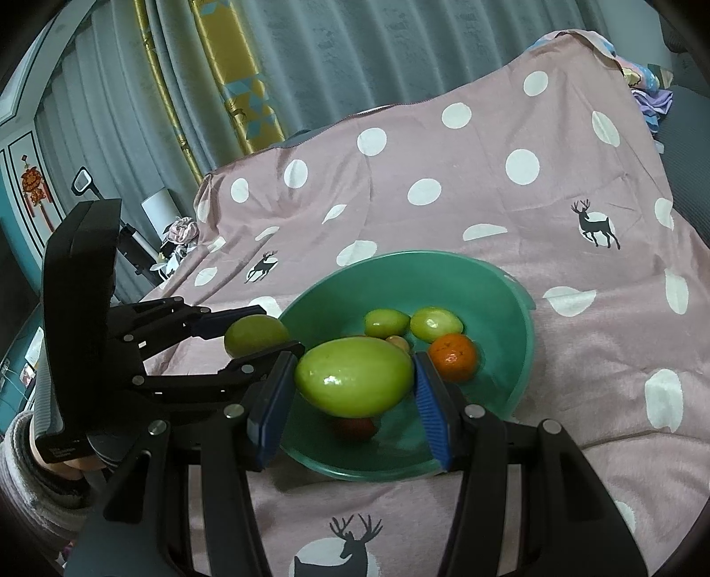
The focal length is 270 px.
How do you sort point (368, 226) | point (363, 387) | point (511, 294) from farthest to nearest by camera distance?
point (368, 226), point (511, 294), point (363, 387)

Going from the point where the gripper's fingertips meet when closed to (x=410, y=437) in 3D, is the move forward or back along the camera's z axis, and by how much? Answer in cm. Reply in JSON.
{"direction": "forward", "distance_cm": 6.0}

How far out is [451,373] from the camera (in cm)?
19.6

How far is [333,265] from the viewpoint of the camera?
1.406ft

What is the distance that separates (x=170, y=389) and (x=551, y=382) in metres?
0.267

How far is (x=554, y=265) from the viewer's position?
26.8cm

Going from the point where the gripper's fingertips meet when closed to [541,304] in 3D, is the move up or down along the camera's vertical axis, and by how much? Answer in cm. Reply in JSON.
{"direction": "up", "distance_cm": 2.1}

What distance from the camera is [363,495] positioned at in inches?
5.87

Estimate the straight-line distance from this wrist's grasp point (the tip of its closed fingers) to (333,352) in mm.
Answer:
28

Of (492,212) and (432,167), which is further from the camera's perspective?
(432,167)

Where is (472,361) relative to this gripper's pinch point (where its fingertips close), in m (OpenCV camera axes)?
(0.090, 0.020, 0.066)

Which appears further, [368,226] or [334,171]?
[334,171]

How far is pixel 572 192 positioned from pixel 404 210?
0.316 m

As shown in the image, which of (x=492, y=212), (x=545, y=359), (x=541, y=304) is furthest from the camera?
(x=492, y=212)

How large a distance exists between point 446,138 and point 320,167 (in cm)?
29.6

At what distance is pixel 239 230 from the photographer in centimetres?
70.5

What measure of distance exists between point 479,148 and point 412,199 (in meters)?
0.176

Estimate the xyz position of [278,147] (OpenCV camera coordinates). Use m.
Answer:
(-0.199, -0.361, 0.604)

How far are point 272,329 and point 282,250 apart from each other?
15.73 inches

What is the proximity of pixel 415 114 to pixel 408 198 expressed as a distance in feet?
0.696

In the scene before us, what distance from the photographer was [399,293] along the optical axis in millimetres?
276

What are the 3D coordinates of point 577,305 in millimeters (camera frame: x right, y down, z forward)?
(224, 16, 210)

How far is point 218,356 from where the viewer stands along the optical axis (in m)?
0.348

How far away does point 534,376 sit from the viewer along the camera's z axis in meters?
0.189

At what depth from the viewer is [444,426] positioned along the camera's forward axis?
0.068 metres

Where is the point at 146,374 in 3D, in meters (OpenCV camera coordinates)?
(-0.108, 0.043, 0.103)

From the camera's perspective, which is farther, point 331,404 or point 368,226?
point 368,226
